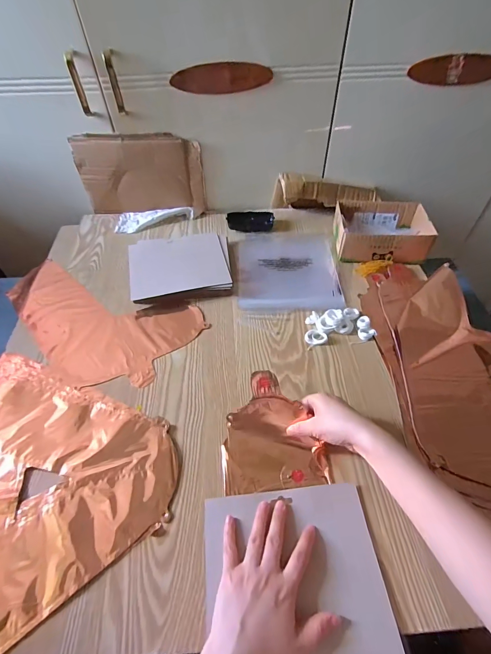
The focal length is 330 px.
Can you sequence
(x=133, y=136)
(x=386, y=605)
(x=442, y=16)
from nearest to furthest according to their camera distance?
(x=386, y=605) → (x=133, y=136) → (x=442, y=16)

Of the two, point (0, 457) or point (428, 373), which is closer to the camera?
point (0, 457)

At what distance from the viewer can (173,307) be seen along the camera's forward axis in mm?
627

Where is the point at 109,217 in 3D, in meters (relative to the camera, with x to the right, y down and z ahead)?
(-0.341, -0.275, 0.814)

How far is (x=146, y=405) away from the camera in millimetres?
499

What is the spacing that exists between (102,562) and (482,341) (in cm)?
63.8

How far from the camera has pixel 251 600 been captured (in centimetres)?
32.9

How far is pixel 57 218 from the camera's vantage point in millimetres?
1055

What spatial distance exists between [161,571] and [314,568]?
0.571ft

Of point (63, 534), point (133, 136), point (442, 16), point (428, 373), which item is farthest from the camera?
point (442, 16)

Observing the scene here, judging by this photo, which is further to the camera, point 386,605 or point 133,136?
point 133,136

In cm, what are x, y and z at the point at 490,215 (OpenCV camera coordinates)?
(83.8, -38.0, 111.1)

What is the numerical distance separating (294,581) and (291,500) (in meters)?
0.09

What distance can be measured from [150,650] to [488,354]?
2.015 feet

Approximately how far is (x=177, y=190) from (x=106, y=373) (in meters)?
0.49

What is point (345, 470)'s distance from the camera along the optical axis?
435mm

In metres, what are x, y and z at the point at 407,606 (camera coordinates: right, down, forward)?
(0.173, 0.299, 0.348)

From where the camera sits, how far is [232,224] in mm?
767

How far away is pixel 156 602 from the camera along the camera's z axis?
351 millimetres

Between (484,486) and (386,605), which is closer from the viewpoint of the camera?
(386,605)

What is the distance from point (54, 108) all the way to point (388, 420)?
1.17 m

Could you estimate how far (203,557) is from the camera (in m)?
0.38

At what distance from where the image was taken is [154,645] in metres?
0.33
